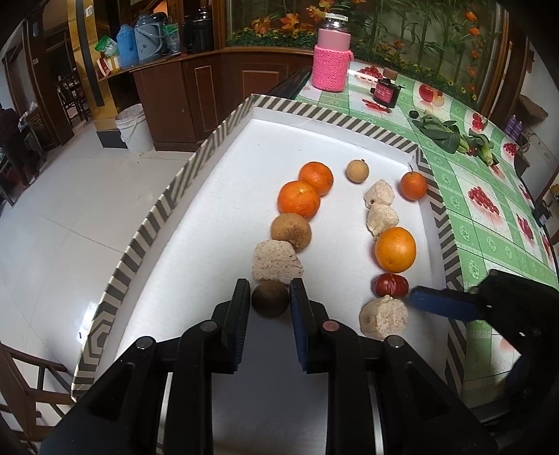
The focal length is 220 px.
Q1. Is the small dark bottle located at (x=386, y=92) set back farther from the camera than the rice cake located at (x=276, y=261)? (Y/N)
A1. Y

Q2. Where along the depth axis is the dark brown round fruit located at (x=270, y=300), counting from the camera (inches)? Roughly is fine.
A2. I'd say 4 inches.

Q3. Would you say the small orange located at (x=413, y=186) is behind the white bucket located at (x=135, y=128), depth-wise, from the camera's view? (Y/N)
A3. N

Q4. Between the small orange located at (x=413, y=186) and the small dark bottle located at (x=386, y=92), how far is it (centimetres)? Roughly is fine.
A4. Best guess: 33 centimetres.

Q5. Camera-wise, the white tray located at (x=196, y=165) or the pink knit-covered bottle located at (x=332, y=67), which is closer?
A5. The white tray, it seems.

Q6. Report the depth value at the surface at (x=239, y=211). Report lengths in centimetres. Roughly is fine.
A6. Roughly 17 centimetres from the viewpoint.

